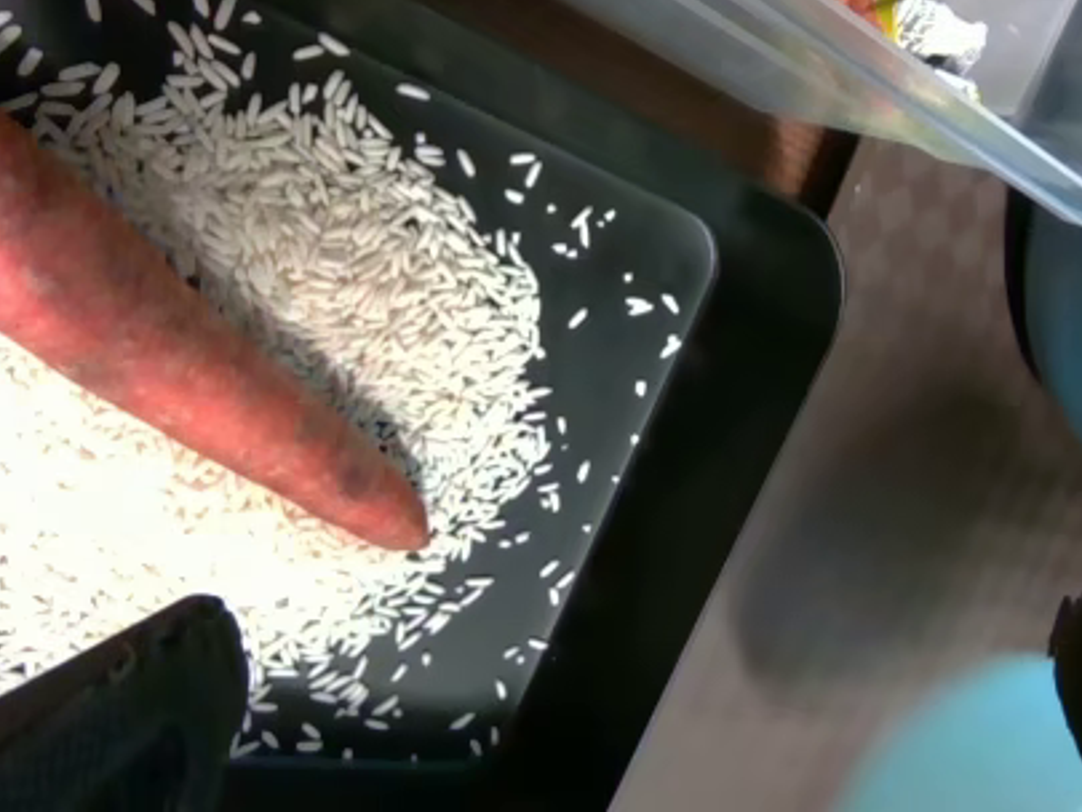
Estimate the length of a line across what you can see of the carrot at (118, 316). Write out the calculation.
Actual size ~ 2.5 cm
Endpoints: (71, 377), (165, 257)
Size in the image = sqrt((165 - 71)**2 + (377 - 257)**2) = 152 px
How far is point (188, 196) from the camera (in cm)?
16.6
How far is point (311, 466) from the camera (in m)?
0.173
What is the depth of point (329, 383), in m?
0.189
